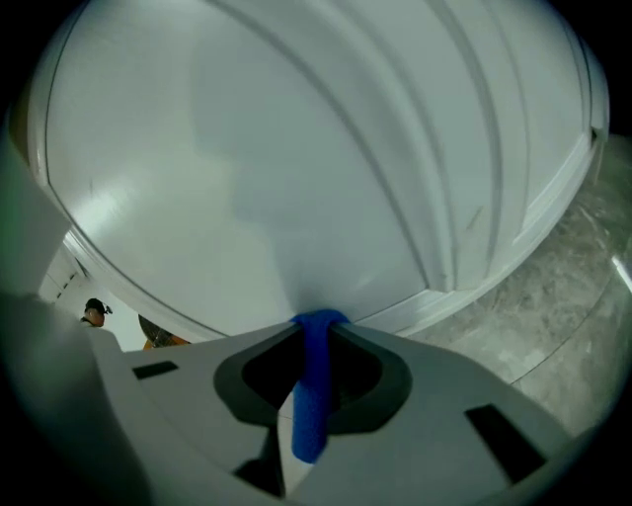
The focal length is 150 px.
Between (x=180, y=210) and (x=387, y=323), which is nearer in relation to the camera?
(x=180, y=210)

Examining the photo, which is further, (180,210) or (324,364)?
(324,364)

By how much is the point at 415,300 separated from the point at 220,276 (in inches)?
5.85

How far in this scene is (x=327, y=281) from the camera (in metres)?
0.091

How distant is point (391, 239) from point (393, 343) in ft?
0.184

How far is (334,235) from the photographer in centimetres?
7.1

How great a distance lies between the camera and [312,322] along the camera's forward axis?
10.3 centimetres

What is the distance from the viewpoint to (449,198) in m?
0.055

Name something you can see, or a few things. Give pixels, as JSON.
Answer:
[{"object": "blue cloth", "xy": [310, 395]}]

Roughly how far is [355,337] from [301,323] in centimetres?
4.2

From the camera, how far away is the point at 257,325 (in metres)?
0.122

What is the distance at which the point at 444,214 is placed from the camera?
0.199 ft

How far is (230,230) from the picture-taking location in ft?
0.225

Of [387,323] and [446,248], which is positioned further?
[387,323]

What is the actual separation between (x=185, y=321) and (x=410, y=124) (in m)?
0.243

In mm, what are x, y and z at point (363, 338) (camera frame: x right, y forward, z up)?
(27, 77, -51)

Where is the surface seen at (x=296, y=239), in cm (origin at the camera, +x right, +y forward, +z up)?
(-1.0, 7.2, 0.6)

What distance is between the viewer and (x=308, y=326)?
4.04 inches
